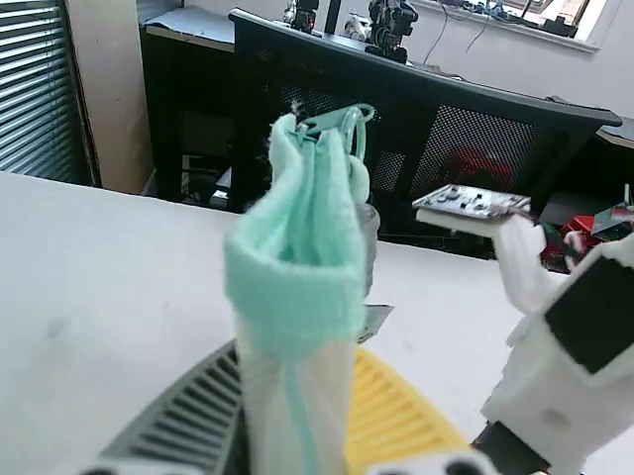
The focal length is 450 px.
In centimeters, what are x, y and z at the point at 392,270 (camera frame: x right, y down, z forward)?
(8.2, 3.5, 49.0)

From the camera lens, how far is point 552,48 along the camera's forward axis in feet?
6.619

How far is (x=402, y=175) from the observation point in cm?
67.0

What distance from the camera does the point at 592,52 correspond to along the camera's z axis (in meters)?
2.022

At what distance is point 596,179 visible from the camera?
2.090 m

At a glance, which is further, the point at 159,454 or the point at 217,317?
the point at 217,317

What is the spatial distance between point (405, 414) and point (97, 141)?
1175 mm

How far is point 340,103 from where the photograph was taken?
0.576 metres

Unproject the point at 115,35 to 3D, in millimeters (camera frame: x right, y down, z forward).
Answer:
(-534, -535, 1180)

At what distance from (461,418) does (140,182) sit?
139.8 centimetres

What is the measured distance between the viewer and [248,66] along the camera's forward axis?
1.839 ft

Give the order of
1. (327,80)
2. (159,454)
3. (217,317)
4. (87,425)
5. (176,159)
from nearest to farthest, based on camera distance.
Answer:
(159,454) < (87,425) < (217,317) < (327,80) < (176,159)

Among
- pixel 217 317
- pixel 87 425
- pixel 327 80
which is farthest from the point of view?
pixel 327 80

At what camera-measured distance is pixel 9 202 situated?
46.0 cm

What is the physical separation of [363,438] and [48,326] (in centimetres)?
29.9

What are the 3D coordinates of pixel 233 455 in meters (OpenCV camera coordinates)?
(-0.023, 0.059, 0.122)

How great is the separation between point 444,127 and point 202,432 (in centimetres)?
55.8

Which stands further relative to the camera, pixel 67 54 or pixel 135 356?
pixel 67 54

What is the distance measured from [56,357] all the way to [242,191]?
0.450m

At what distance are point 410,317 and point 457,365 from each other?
0.064 m

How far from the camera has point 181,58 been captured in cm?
151.8

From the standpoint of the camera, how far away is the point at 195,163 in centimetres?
172.2
